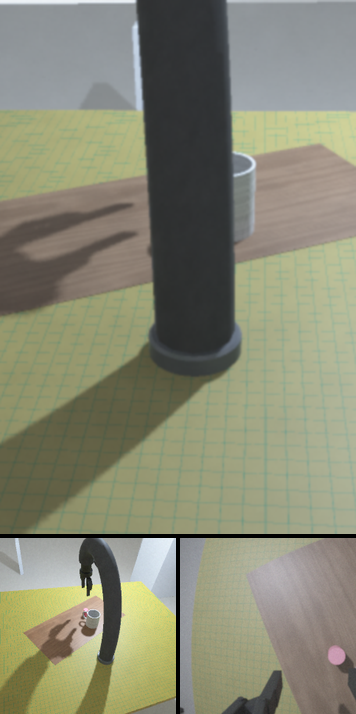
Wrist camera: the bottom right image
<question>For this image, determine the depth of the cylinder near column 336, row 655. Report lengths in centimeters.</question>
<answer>around 26.4 centimeters</answer>
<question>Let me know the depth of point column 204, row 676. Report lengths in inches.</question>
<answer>around 16.2 inches</answer>
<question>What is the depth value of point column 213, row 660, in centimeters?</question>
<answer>around 40.1 centimeters</answer>
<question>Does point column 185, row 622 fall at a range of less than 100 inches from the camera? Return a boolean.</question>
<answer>true</answer>
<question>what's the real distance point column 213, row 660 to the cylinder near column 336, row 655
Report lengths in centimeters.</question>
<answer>around 28.2 centimeters</answer>
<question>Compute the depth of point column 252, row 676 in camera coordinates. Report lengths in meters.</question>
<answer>around 0.365 meters</answer>
